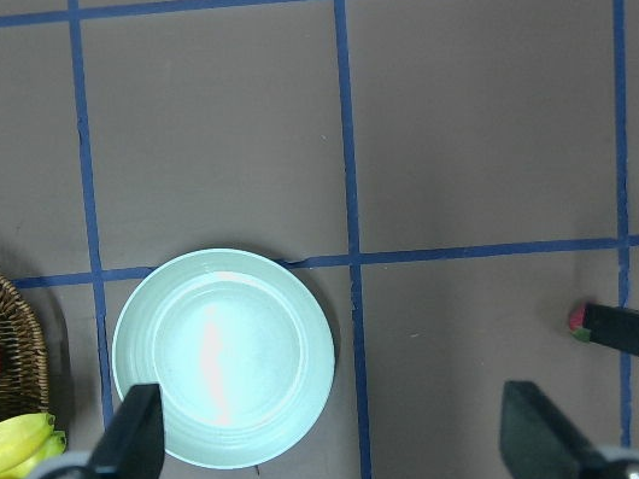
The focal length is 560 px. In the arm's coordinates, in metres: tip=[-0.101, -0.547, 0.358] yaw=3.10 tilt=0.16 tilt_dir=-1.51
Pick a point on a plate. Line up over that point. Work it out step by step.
Plate: pixel (223, 327)
Spot straight below the gripper: (319, 282)
Gap right in the picture ≈ -0.087 m
Gap up in the picture ≈ -0.041 m
Picture right, in the arm's axes = (cos(yaw), sin(yaw)) = (cos(3.10), sin(3.10)) = (-0.999, 0.042)
Picture up, in the arm's axes = (-sin(yaw), cos(yaw)) = (-0.042, -0.999)
Move = gap right · picture right + gap up · picture up = -0.087 · (-0.999, 0.042) + (-0.041) · (-0.042, -0.999) = (0.089, 0.037) m
New position = tip + move = (-0.101, -0.547) + (0.089, 0.037) = (-0.012, -0.510) m
Distance to move = √(0.089² + 0.037²) = 0.096 m
Lined up already (within 0.02 m)? 0.096 ≥ 0.02, so no
